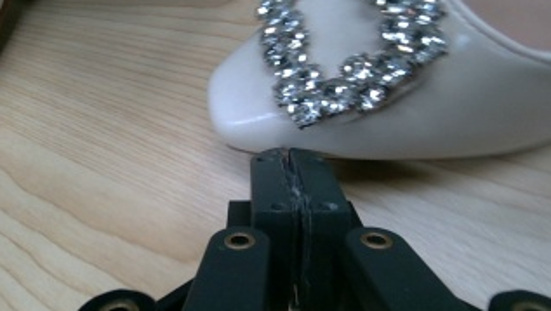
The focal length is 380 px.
> Compute the depth of the sparkling rhinestone buckle at pixel <353, 46> in camera coordinates. Use cm. Return JSON.
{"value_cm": 8.2}
> From pixel <277, 91>, how far is the sparkling rhinestone buckle at pixel <353, 46>, in cm? Return JSON.
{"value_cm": 2.0}
> How far does the camera sit from pixel <211, 106>, in cm? Return JSON.
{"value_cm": 11.4}
